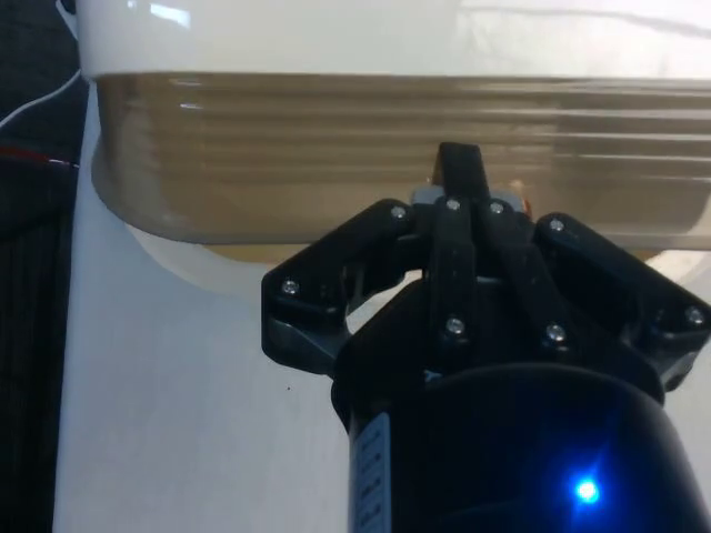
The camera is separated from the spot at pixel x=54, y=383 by 127.0 centimetres.
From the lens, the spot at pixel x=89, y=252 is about 53.3 centimetres away.
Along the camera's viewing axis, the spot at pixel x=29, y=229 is 100.8 centimetres out.
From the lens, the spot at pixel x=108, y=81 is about 24.9 centimetres away.
